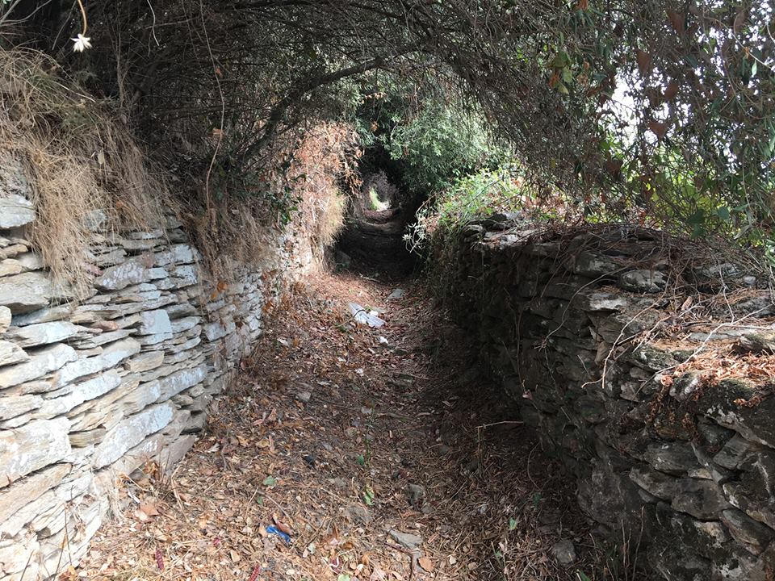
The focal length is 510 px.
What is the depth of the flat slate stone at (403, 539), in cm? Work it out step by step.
Edges: (388, 534), (422, 542)
Physical size ≈ 24.4 cm
Apparent size = √((422 − 388)² + (542 − 534)²) = 35 px
Distance = focal length × physical size / apparent size = 510 × 24.4 / 35 = 355.5 cm
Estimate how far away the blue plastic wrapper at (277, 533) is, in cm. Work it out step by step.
Edges: (265, 527), (290, 540)
Physical size ≈ 18.3 cm
Apparent size = √((290 − 265)² + (540 − 527)²) = 28 px
Distance = focal length × physical size / apparent size = 510 × 18.3 / 28 = 333.3 cm
